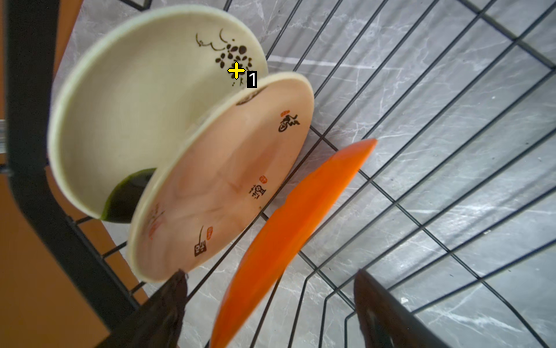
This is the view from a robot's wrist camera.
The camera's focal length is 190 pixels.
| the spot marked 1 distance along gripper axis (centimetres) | 9 |
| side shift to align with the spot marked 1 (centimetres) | left: 2 |
